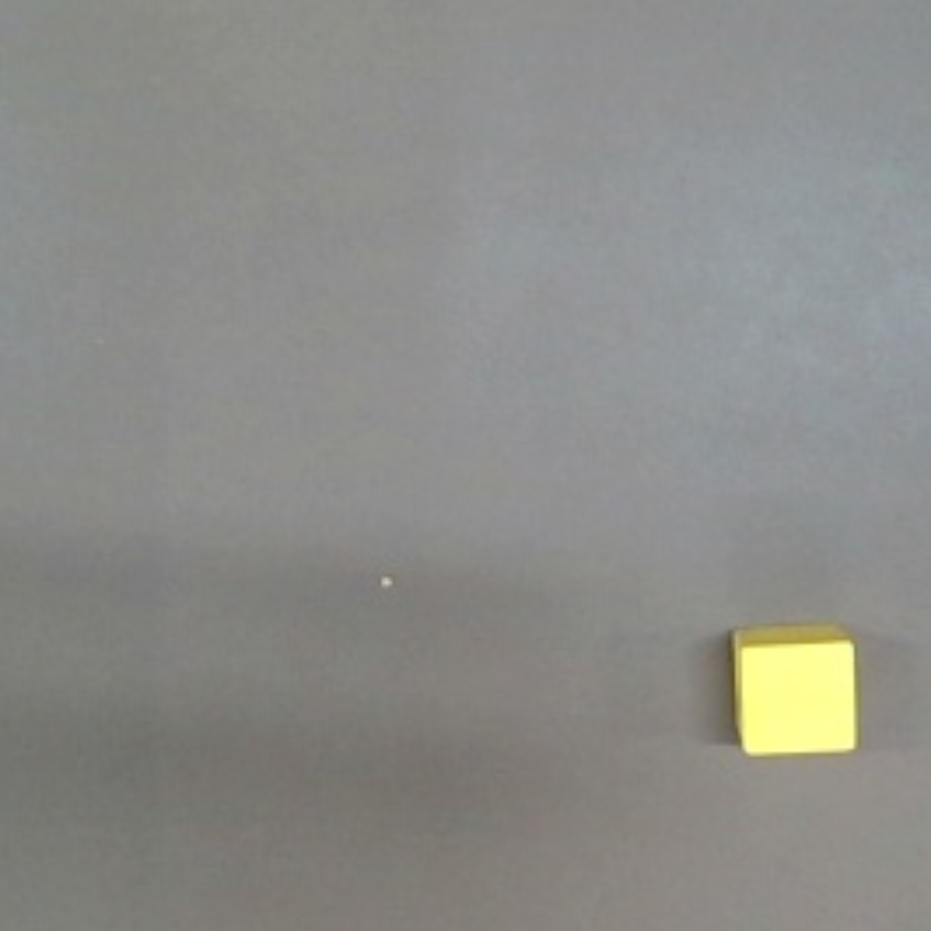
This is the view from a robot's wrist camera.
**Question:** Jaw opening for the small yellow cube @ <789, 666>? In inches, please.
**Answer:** 2.1 inches.

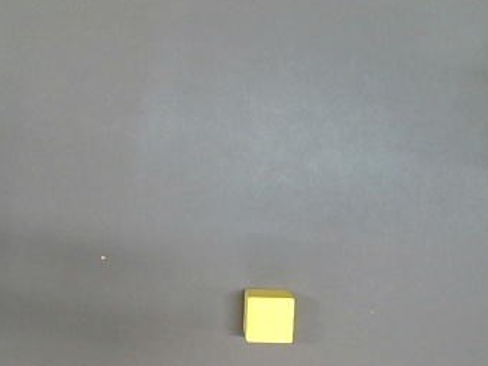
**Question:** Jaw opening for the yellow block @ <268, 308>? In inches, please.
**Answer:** 2.1 inches.

